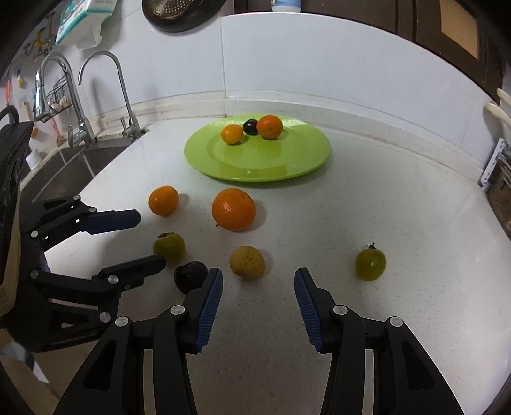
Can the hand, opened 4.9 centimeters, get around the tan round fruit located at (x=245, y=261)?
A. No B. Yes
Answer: B.
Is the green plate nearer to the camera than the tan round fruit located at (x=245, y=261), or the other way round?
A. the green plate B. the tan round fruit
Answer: B.
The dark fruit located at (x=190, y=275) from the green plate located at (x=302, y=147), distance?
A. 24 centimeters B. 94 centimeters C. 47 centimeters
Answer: A.
